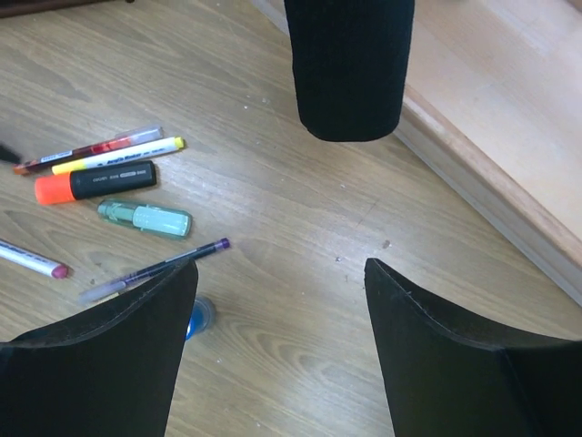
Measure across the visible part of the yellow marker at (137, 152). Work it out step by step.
Real span ≈ 12.4 cm
Opposite edges: (53, 173), (183, 141)
Span in the image = √((183 − 53)² + (173 − 141)²) = 134 px
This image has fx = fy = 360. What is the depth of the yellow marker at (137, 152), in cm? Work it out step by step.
Distance = focal length × real span ÷ span in the image = 360 × 12.4 ÷ 134 = 33.3 cm
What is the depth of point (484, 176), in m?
0.28
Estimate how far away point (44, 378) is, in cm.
6.0
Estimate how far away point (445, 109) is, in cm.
34.2
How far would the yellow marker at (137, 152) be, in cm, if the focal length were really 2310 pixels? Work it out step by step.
Distance = focal length × real span ÷ span in the image = 2310 × 12.4 ÷ 134 = 213.8 cm
